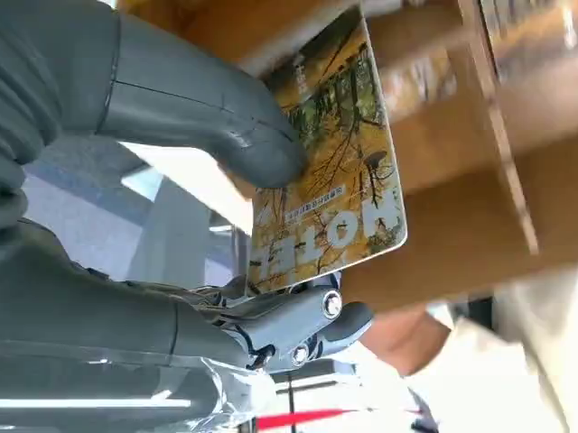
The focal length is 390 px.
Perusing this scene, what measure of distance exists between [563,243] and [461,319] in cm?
44.1

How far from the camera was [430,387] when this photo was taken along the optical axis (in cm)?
52.5

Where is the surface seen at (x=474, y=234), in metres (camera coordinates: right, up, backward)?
(0.088, -0.009, -0.184)

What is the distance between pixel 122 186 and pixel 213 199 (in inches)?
51.02

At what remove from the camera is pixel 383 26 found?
139mm

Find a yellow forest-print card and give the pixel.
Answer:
(328,171)

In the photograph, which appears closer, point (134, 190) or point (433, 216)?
point (433, 216)

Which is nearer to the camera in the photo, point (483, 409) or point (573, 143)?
point (573, 143)

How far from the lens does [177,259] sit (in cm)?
124.1

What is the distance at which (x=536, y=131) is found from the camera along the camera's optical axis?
0.604ft

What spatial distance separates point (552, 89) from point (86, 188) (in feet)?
5.21

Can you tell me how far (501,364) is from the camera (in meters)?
0.52

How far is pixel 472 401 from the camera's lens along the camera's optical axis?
51.0 cm

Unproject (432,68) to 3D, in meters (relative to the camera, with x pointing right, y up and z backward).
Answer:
(0.063, 0.065, -0.170)

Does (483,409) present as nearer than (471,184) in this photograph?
No

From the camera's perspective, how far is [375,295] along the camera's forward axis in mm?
195

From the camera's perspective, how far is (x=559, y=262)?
161 mm

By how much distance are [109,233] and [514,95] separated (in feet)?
6.12
